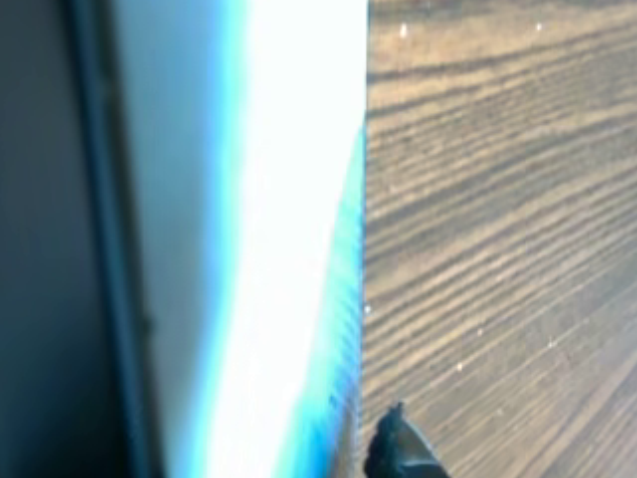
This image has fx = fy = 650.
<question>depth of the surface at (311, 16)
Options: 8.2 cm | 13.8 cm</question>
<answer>8.2 cm</answer>
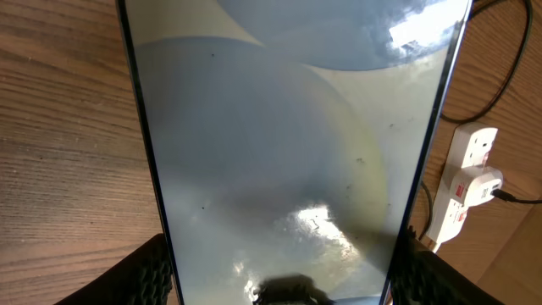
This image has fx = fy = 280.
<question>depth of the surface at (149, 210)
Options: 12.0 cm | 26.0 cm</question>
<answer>26.0 cm</answer>
